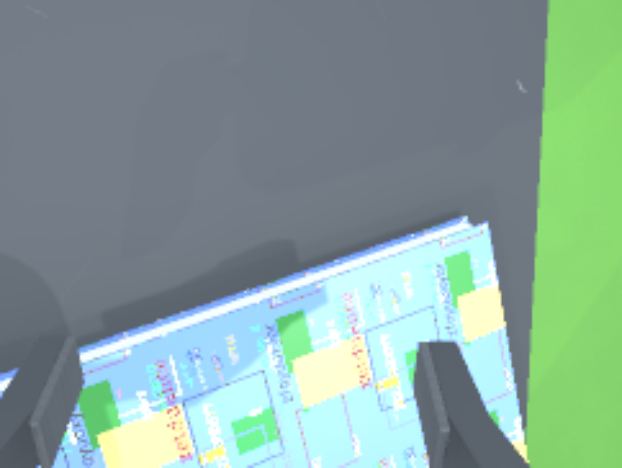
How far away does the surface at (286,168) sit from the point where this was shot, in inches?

7.2 in

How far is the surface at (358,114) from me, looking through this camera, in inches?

7.4 in

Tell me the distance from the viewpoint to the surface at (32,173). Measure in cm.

15.8 cm

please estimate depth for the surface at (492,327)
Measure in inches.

8.1 in

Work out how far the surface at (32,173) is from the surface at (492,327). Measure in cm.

14.5 cm

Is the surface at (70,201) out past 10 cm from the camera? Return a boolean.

true

